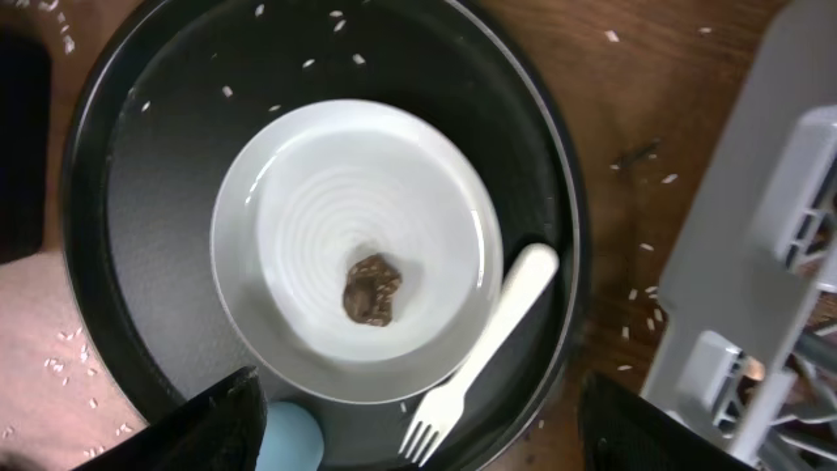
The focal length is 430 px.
The brown food scrap located at <373, 288> — real length?
4.4 centimetres

Need depth of the white plate located at <339, 208> from the camera.
27.3 centimetres

between the round black tray located at <144, 170> and the brown food scrap located at <373, 288> which is further from camera
The round black tray

Which is the more distant of the white fork located at <487, 332> and the loose rice grains located at <54, 361>?
The loose rice grains

Give me the width of the brown food scrap located at <373, 288>, please.
2.9 centimetres

